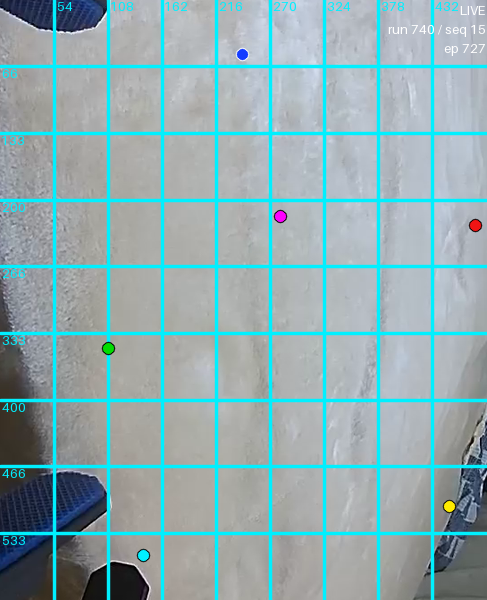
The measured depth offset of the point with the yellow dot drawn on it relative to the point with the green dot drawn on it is 99.0 centimetres.
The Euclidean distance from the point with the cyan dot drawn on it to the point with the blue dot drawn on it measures 29.5 centimetres.
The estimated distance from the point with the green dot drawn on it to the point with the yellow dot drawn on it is 124.8 centimetres.
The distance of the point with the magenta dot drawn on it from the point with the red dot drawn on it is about 62.9 centimetres.
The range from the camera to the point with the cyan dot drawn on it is 30.6 centimetres.
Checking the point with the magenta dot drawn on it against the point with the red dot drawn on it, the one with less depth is the point with the magenta dot drawn on it.
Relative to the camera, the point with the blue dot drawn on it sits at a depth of 27.9 centimetres.
